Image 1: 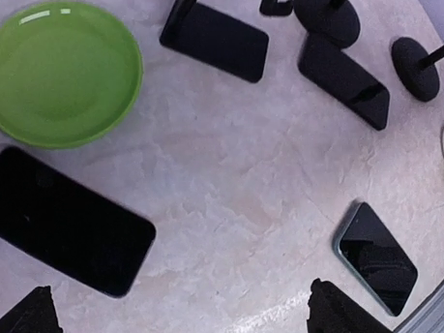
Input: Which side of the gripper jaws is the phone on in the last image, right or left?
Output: Left
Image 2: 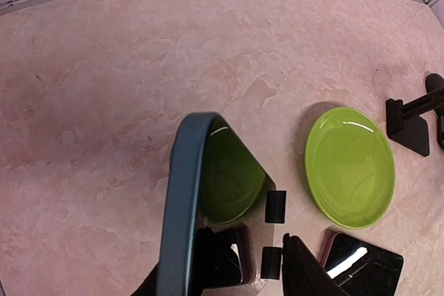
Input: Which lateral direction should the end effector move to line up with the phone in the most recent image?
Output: Right
